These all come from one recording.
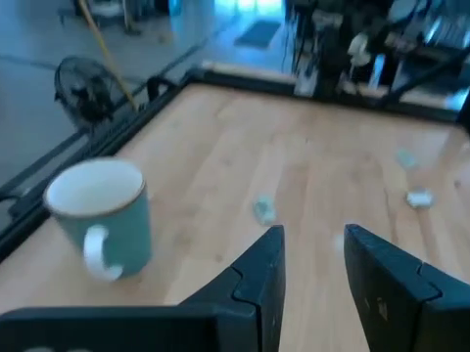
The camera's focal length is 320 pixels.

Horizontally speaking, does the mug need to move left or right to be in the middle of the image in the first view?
right
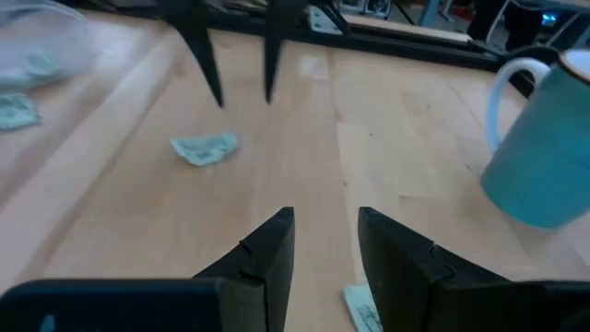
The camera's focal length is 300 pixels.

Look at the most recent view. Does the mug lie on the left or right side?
right
